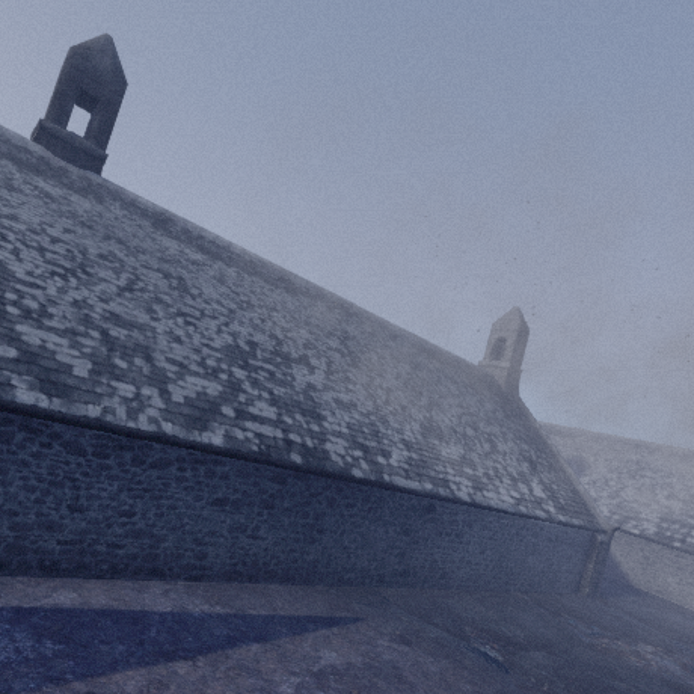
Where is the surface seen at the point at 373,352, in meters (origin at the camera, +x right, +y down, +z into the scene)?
(0.95, 0.28, 18.70)

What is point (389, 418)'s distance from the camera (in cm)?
1568

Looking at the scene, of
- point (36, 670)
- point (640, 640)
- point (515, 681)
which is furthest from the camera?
point (640, 640)

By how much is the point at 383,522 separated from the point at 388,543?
70 centimetres

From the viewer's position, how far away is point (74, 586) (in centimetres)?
785

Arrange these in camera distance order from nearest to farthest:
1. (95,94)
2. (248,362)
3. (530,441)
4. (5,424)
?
(5,424), (248,362), (95,94), (530,441)

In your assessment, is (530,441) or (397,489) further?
(530,441)

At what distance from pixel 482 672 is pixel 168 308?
10.8 meters

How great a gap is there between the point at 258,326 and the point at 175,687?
9.81 metres

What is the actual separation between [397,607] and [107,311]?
33.2ft

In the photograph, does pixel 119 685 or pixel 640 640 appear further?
pixel 640 640

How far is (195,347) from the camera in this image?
456 inches

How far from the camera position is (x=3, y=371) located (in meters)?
7.58

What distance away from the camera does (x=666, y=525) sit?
2886cm

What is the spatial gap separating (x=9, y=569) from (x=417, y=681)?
292 inches

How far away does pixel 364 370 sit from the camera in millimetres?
16964

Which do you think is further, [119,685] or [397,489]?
[397,489]

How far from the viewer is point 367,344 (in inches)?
742

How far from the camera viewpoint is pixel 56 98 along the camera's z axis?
1328 cm

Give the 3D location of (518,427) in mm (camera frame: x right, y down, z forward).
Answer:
(8135, 3984, 23846)

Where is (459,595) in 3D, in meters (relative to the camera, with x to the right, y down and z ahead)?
(3.49, 7.84, 15.04)

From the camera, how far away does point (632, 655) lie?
47.2ft

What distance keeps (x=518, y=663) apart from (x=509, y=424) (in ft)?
43.6
